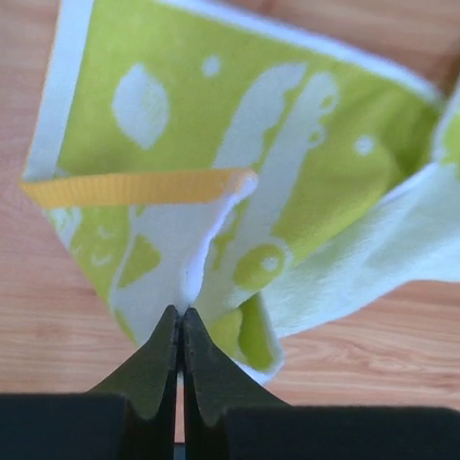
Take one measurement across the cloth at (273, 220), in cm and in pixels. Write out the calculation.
Actual size: about 17.5 cm
Opposite edges: (273, 22), (273, 373)
Size in the image = 373 - 22 = 351 px
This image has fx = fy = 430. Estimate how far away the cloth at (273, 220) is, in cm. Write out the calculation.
Distance from the camera = focal length * actual size / size in the image = 430 * 17.5 / 351 = 21.4 cm
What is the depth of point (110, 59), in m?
0.214
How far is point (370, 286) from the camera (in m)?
0.245
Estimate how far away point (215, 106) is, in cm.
22.6
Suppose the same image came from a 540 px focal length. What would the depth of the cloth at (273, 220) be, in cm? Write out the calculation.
Distance from the camera = focal length * actual size / size in the image = 540 * 17.5 / 351 = 26.9 cm
